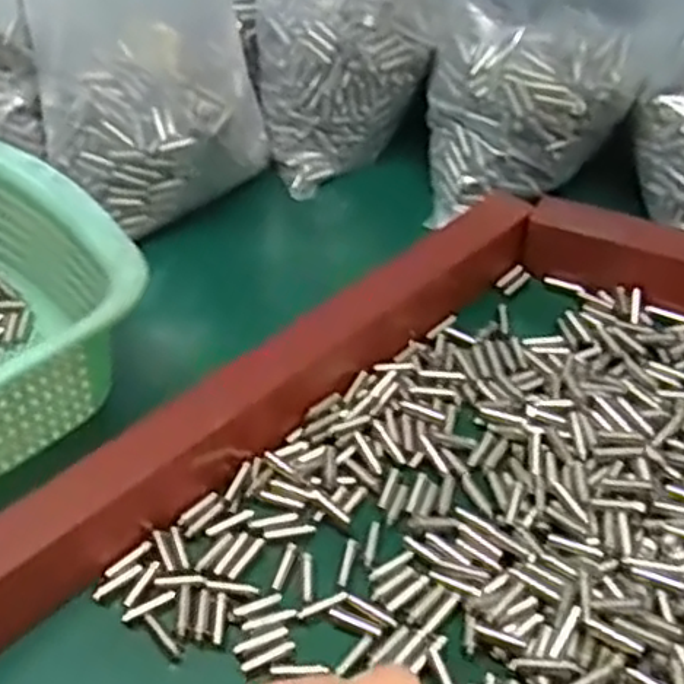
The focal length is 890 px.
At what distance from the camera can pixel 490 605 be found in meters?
0.341

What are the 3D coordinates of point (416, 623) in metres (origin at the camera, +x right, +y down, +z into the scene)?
(0.028, 0.106, 0.343)

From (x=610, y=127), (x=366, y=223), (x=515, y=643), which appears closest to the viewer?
(x=515, y=643)

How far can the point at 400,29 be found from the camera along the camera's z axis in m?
0.526

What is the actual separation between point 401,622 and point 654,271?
0.747 ft

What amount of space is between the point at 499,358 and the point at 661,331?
82 millimetres

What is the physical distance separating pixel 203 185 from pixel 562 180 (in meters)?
0.211

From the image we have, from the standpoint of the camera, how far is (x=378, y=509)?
381 mm

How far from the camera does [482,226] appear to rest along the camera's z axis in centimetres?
46.3

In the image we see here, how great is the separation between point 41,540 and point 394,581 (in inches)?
5.33

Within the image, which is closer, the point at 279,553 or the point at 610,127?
the point at 279,553

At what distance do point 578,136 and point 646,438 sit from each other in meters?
0.194

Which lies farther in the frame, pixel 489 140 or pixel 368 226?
pixel 368 226

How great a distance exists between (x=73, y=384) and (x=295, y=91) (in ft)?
0.827

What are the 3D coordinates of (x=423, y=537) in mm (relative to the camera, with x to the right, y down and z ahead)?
(33, 79, 369)

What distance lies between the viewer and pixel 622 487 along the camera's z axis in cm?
37.5

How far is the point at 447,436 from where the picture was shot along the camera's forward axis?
40.6cm

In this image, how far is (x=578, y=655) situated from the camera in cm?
32.4

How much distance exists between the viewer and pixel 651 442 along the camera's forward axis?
38.5 cm

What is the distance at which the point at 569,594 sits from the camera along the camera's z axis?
0.337 metres

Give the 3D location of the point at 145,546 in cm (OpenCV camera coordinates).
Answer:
(-8.1, 8.3, 36.9)

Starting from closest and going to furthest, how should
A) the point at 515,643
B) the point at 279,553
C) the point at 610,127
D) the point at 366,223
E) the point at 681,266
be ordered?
the point at 515,643 → the point at 279,553 → the point at 681,266 → the point at 610,127 → the point at 366,223

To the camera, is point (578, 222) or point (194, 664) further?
point (578, 222)
